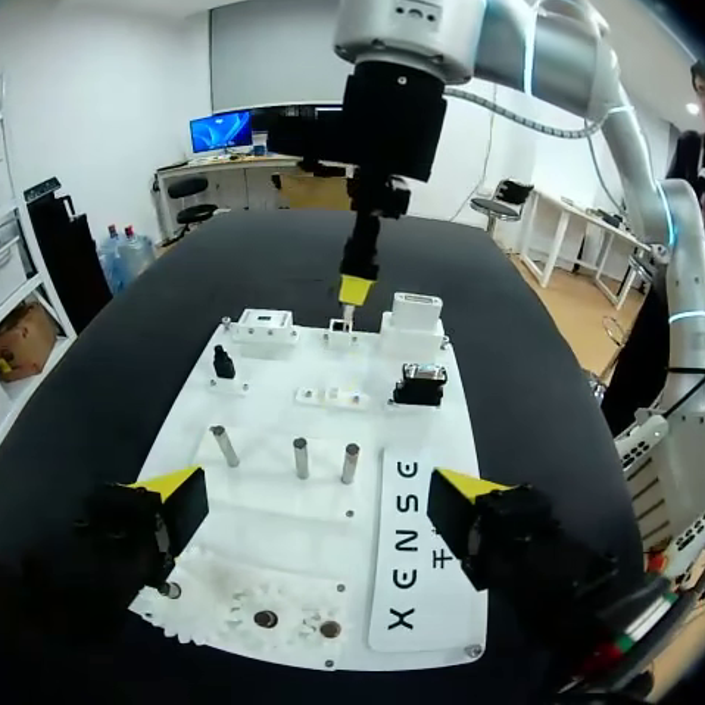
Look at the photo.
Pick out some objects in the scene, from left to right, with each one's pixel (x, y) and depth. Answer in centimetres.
black office chair: [189, 217], 181.0 cm
metal peg: [218, 431], 18.0 cm
computer monitor: [230, 128], 221.3 cm
white desk: [274, 164], 197.3 cm
metal peg: [300, 445], 17.5 cm
white assembly board: [317, 546], 16.6 cm
metal peg: [352, 451], 17.0 cm
black office chair: [507, 202], 157.6 cm

